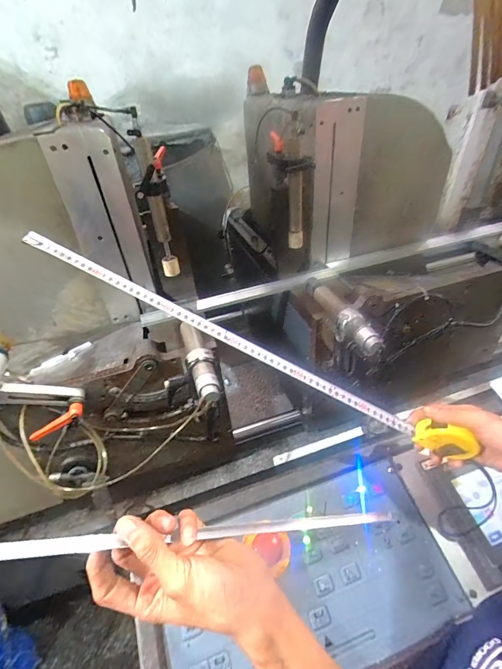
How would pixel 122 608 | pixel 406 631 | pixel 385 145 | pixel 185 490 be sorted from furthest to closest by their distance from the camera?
pixel 185 490, pixel 385 145, pixel 406 631, pixel 122 608

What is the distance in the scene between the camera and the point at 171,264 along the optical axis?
30.15 inches

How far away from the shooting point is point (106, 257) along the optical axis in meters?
0.739

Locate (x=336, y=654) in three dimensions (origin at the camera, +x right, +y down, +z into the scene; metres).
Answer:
(0.098, 0.367, 0.378)

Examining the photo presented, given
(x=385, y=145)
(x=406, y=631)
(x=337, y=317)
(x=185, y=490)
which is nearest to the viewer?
(x=406, y=631)

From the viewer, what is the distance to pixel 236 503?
1.529 feet

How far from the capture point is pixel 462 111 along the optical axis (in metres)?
2.181

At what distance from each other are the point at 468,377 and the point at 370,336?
769 millimetres

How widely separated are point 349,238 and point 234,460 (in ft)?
2.668

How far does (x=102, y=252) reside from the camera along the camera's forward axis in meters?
0.733

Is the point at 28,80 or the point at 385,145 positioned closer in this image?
the point at 385,145

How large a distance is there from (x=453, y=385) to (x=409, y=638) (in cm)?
94.5

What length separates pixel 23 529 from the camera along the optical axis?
0.909 meters

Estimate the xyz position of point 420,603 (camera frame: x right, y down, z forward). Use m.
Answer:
(0.209, 0.332, 0.407)

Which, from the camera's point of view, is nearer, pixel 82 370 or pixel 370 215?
pixel 82 370

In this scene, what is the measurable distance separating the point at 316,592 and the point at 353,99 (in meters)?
0.882

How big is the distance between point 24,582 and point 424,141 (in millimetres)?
1685

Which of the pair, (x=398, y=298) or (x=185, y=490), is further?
(x=185, y=490)

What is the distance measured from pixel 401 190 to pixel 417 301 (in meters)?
0.438

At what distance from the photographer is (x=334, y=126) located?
29.03 inches

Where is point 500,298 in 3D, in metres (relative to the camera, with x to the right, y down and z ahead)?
(0.631, -0.091, 0.835)

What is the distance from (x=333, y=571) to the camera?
1.397 ft

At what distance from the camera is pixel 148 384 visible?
0.705 meters
